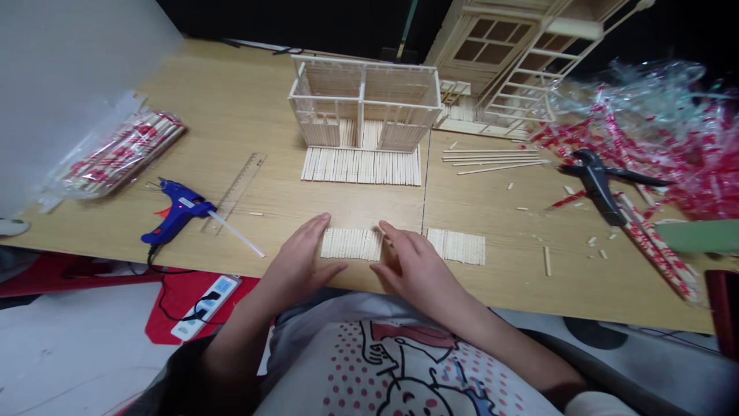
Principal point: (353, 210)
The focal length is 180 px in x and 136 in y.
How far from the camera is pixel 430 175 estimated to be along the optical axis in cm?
34.0

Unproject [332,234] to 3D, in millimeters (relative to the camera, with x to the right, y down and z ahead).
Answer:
(-33, 51, 293)

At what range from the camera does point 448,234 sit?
0.300 metres

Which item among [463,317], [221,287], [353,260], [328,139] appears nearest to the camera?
[463,317]

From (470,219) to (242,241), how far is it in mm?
379

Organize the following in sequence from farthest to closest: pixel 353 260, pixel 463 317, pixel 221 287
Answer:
pixel 221 287, pixel 353 260, pixel 463 317

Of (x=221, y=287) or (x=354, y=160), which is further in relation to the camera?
(x=221, y=287)

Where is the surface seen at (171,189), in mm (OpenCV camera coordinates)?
(-283, -44, 285)

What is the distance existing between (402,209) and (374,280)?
0.510 ft

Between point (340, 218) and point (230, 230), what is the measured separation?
0.575 feet

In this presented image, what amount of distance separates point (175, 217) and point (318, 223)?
0.223 meters

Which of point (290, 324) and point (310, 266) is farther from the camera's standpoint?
point (290, 324)

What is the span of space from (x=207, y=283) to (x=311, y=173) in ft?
1.759

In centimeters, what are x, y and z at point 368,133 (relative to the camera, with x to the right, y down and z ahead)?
(3.0, -19.7, 35.4)

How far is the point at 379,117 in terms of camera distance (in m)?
0.350

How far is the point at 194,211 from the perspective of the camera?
28.0cm

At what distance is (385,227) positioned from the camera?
250 millimetres

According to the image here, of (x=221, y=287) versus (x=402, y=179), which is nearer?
(x=402, y=179)

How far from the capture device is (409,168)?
1.095 ft

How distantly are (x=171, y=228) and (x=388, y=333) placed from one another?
36.0 centimetres

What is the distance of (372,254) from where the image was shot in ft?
0.933

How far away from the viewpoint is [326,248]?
0.935 feet

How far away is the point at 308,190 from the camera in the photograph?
0.319 meters
